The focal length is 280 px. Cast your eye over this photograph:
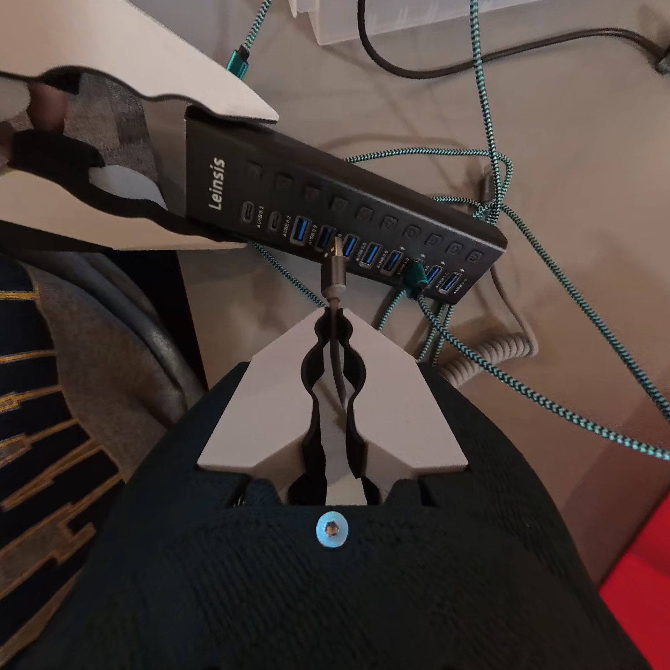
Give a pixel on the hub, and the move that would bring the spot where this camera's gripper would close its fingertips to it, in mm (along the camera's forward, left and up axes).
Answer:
(326,195), offset (-21, 4, 52)

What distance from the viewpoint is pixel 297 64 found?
0.668 ft

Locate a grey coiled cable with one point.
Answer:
(489, 357)

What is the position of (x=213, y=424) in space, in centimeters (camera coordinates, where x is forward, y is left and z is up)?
(7.5, 3.2, -2.4)

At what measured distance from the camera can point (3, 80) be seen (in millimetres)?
104

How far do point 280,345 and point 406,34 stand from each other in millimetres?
263

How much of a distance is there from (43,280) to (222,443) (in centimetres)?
22.5

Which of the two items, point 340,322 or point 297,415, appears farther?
point 340,322

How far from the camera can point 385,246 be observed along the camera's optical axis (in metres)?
0.152

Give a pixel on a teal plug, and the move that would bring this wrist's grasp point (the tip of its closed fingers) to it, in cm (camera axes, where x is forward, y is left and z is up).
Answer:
(415, 275), offset (0.2, -4.5, 1.9)

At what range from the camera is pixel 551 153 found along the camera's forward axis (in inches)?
8.41

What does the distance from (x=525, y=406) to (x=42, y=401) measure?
0.316 m

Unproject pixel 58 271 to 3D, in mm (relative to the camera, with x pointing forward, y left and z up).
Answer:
(239, 235, 54)

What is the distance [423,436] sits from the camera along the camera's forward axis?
71 mm

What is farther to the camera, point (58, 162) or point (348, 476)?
point (348, 476)

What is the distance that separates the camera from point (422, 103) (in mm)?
209

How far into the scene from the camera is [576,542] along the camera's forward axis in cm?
19.7

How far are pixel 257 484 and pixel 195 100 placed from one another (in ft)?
0.438

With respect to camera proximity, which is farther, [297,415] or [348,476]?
[348,476]

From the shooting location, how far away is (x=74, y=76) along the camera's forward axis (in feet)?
0.328
